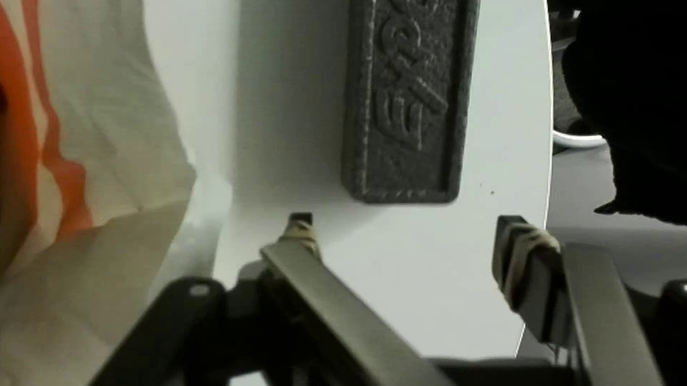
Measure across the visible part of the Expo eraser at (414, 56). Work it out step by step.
Physical size ≈ 5.4 cm
Edge pixels: (348, 52), (471, 61)
Size in pixels = √((471 − 348)² + (61 − 52)²) = 123 px
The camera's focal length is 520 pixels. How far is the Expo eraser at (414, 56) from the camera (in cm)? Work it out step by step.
Depth = focal length × physical size ÷ size in pixels = 520 × 5.4 ÷ 123 = 22.8 cm
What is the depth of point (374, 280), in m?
0.290
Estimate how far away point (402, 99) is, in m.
0.233
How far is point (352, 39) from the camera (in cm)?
23.3
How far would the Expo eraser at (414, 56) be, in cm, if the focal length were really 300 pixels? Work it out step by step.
Depth = focal length × physical size ÷ size in pixels = 300 × 5.4 ÷ 123 = 13.2 cm
